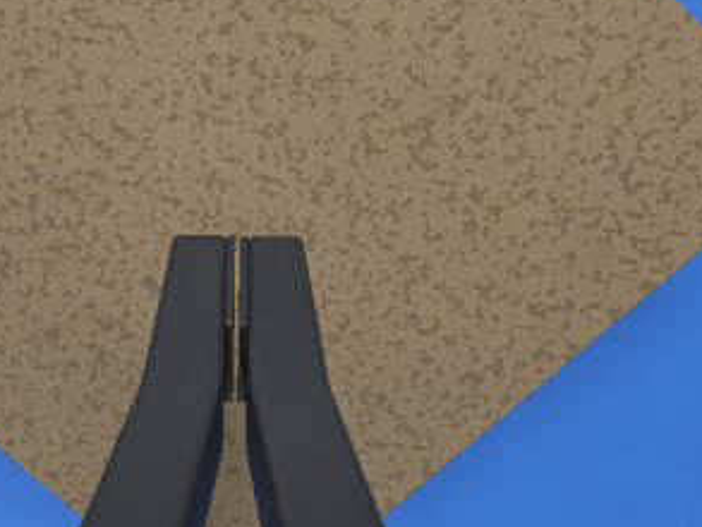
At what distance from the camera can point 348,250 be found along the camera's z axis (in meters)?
0.19

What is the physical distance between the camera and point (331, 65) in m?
0.18

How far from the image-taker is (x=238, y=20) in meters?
0.18

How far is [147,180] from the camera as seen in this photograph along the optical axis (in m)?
0.19
